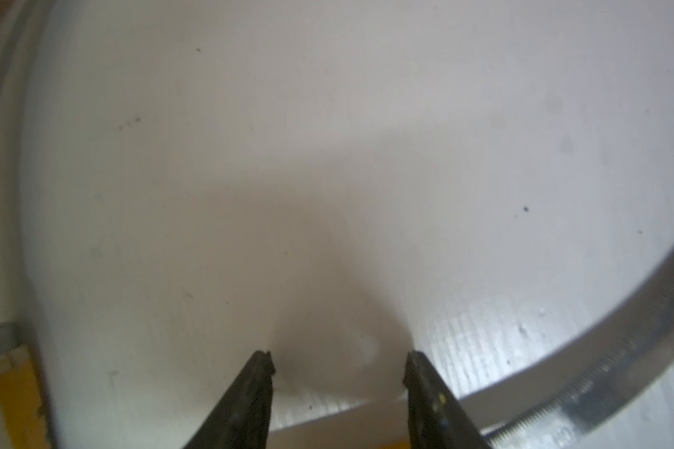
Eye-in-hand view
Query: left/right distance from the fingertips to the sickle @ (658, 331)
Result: 10.4 cm to the right
